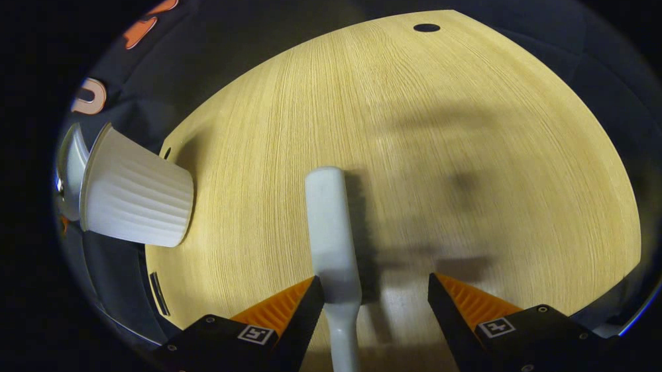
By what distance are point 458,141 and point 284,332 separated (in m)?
0.258

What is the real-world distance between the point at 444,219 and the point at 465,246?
0.039m

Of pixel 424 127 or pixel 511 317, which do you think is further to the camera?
pixel 424 127

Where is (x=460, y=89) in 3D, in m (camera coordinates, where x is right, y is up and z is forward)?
(0.176, 0.160, 0.228)

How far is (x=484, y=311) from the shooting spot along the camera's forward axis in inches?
2.79

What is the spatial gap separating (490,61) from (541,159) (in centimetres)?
22.3

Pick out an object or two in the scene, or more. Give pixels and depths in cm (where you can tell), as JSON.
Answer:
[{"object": "small broom", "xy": [328, 226], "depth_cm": 17.9}, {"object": "bin", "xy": [134, 196]}, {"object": "wooden table", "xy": [470, 114], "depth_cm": 21.1}]

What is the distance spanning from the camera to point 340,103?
0.301m

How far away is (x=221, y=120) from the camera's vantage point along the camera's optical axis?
0.457m

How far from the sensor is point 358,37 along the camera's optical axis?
0.376m

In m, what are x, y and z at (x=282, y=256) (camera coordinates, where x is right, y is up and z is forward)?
(-0.064, -0.100, 0.252)

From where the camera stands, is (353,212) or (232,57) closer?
(353,212)

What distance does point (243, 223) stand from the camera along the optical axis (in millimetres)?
300

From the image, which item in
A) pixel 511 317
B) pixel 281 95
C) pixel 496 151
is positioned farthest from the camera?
pixel 281 95

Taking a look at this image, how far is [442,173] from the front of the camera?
0.670 feet

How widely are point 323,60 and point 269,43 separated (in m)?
0.254

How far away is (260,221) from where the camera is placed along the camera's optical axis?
28.6cm

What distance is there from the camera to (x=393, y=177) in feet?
0.744
